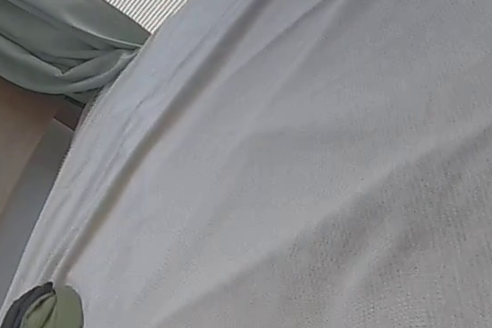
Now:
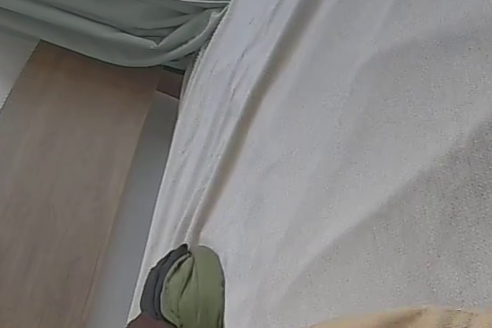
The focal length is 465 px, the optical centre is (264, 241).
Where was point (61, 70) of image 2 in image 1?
out of view
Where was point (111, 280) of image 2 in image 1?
out of view
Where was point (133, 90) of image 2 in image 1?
[29, 114]
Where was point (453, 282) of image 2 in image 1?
out of view
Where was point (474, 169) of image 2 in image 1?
[314, 260]
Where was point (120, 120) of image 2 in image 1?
[10, 143]
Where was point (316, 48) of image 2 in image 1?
[205, 115]
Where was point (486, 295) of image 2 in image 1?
out of view
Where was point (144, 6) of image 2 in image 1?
[58, 34]
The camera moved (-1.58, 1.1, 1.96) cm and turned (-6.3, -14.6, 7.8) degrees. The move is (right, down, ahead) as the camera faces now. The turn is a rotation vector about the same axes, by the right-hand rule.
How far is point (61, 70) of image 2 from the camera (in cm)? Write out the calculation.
Same point in image 1: out of view, so can't triangulate
Estimated depth ≈ 124.7 cm
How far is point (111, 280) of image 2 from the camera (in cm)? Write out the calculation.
Same point in image 1: out of view, so can't triangulate
Estimated depth ≈ 108.9 cm
